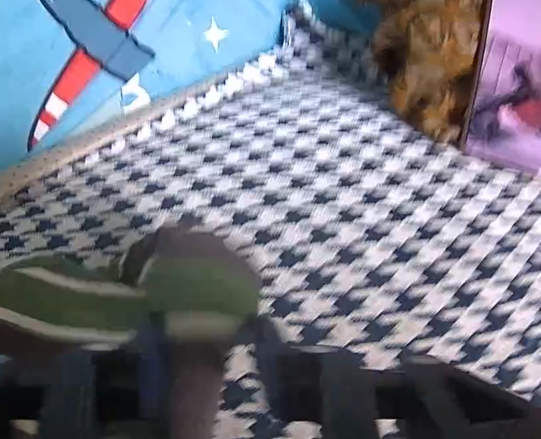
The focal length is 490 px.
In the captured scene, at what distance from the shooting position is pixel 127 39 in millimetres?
410

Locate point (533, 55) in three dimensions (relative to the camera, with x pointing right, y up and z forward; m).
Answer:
(0.201, 0.119, 0.324)

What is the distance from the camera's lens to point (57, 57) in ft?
1.225

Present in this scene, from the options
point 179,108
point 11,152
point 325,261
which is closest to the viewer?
point 325,261

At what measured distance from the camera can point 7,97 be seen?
0.352m

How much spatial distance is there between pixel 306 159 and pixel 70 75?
208 millimetres

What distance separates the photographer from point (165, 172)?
1.170ft

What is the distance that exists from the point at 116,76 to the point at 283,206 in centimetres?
20.3

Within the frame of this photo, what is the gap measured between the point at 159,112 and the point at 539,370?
351mm

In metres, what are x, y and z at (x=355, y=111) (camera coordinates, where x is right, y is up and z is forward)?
(0.074, 0.092, 0.419)

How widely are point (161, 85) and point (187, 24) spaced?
66mm

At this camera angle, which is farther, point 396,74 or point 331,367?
point 396,74

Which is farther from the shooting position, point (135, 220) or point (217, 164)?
point (217, 164)

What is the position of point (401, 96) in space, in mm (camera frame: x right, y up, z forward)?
(106, 97, 381)

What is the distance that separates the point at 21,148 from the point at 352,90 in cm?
30.4

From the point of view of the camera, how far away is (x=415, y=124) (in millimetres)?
386

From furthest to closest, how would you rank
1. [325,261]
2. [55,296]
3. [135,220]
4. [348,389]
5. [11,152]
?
[11,152] → [135,220] → [325,261] → [55,296] → [348,389]

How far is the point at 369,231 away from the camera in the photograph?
0.304 meters

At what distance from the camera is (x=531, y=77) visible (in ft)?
1.080

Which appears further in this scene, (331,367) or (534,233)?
(534,233)

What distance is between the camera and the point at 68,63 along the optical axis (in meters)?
0.380

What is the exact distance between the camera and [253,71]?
0.478 meters
